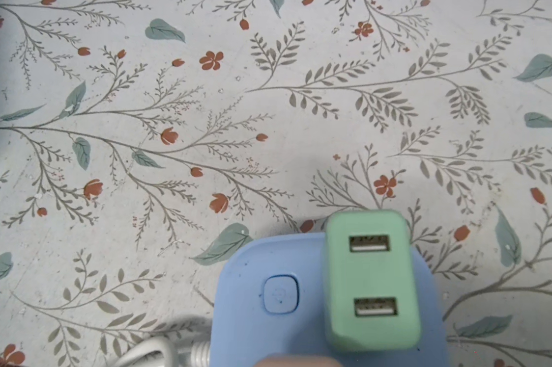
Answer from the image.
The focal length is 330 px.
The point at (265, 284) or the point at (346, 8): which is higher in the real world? The point at (265, 284).
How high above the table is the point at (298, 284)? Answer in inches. Approximately 1.6 in.
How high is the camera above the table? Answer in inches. Approximately 6.9 in.
